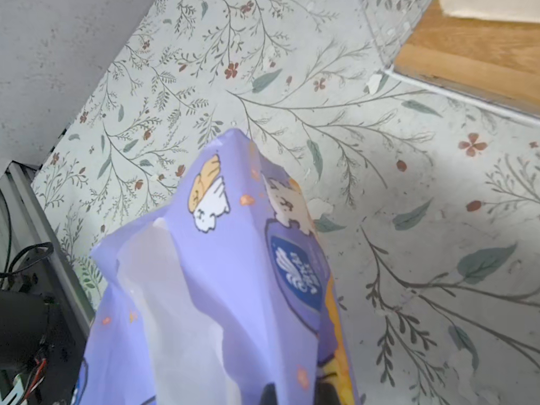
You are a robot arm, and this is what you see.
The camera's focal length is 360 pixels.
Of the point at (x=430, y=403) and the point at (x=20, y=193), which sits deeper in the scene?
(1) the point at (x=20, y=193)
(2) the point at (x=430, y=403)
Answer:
1
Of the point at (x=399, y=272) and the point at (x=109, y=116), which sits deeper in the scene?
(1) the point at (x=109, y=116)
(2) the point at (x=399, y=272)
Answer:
1
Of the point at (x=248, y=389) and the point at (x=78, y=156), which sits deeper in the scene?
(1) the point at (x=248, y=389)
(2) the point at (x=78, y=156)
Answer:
2
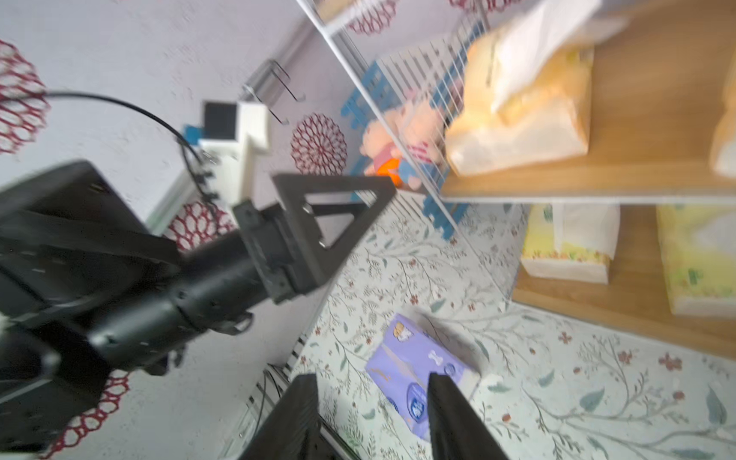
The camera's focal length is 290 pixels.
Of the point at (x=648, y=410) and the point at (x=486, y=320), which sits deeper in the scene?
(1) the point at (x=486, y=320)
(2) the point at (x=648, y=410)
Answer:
1
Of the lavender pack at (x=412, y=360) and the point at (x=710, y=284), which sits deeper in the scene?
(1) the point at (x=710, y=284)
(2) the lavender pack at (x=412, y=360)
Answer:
2
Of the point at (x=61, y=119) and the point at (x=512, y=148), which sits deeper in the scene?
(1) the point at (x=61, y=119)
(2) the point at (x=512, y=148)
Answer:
1
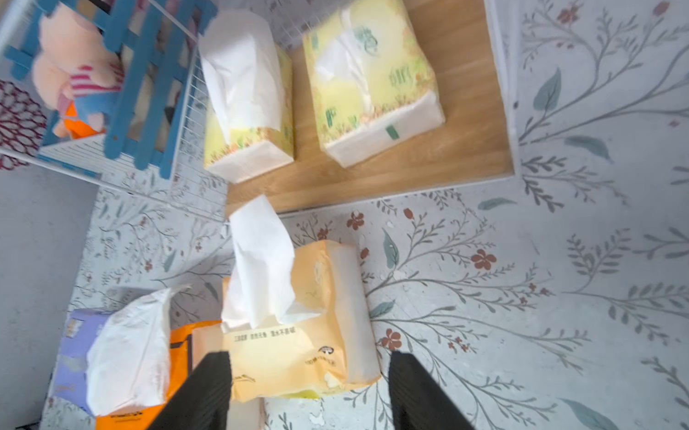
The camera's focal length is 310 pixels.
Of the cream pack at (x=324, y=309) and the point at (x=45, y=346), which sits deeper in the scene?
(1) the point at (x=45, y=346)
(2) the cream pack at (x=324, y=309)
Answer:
1
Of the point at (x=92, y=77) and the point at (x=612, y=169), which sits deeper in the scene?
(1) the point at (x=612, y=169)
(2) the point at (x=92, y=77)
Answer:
2
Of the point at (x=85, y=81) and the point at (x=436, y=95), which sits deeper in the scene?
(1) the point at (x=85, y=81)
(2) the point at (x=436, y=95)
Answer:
1
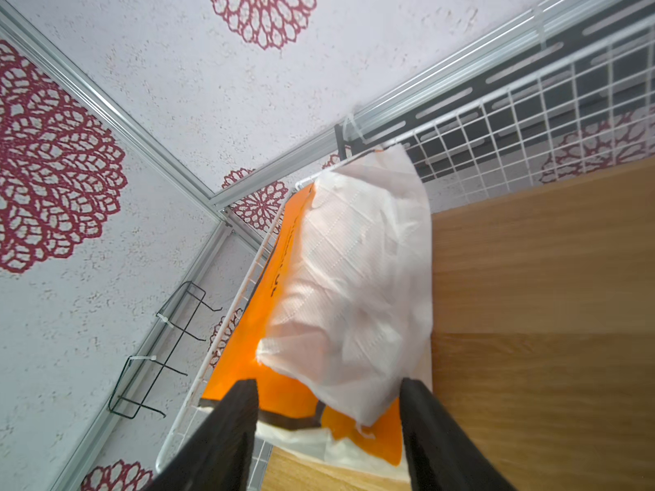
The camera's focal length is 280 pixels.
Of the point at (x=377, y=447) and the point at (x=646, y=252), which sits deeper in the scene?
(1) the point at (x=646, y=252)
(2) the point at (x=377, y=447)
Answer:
1
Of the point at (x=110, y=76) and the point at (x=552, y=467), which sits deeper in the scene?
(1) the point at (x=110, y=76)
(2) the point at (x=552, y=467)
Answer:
1
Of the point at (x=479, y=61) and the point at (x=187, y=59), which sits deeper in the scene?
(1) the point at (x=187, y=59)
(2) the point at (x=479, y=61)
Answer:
1
